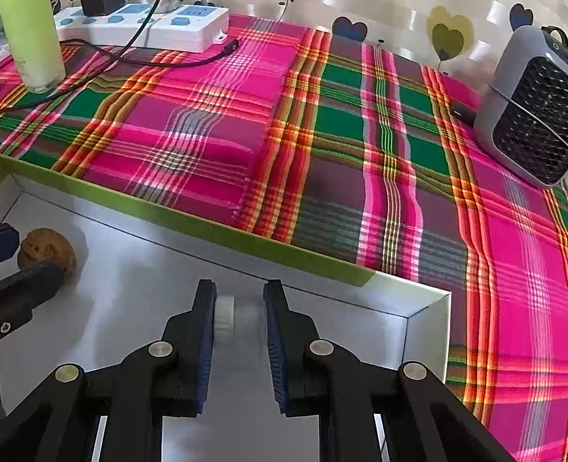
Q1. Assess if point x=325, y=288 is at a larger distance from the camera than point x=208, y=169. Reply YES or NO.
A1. NO

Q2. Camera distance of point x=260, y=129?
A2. 19.6 cm

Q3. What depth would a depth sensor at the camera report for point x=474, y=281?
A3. 16.3 cm

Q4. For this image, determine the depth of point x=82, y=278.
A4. 12.5 cm

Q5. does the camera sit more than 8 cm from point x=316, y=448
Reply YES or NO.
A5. YES

